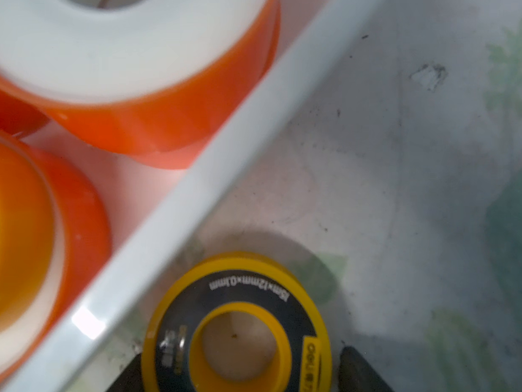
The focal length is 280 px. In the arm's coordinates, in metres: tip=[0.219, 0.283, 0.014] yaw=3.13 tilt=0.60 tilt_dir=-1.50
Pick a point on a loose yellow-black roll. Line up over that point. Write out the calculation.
Loose yellow-black roll: pixel (249, 287)
Going straight down, the gripper lands at: (239, 358)
Gap right in the image ~ 0.004 m
Gap up in the image ~ 0.024 m
Image right, in the arm's axes = (cos(yaw), sin(yaw)) = (cos(3.13), sin(3.13)) = (-1.000, 0.012)
Image up, in the arm's axes = (-sin(yaw), cos(yaw)) = (-0.012, -1.000)
Move = gap right * image right + gap up * image up = 0.004 * (-1.000, 0.012) + 0.024 * (-0.012, -1.000) = (-0.004, -0.024) m
New position = tip + move = (0.219, 0.283) + (-0.004, -0.024) = (0.215, 0.259) m
Length of the move = sqrt((-0.004)**2 + (-0.024)**2) = 0.024 m
Lined up to begin with (within 0.02 m)? 0.024 >= 0.02, so no
